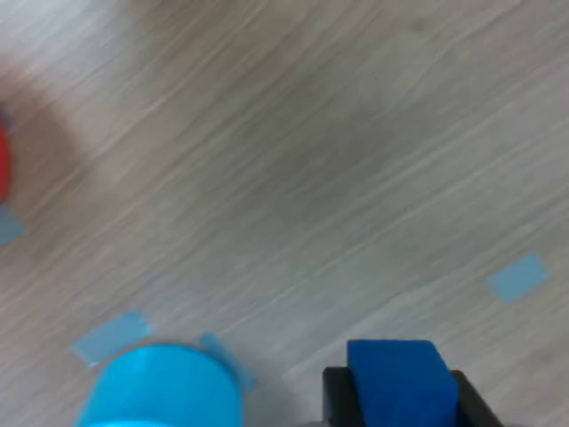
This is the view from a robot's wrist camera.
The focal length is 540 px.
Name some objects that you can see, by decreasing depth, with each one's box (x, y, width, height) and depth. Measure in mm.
1. blue tape piece: [199, 334, 57, 57]; 303 mm
2. blue tape piece: [73, 310, 79, 57]; 302 mm
3. blue tape piece: [490, 254, 60, 48]; 289 mm
4. light blue cup: [77, 345, 166, 82]; 262 mm

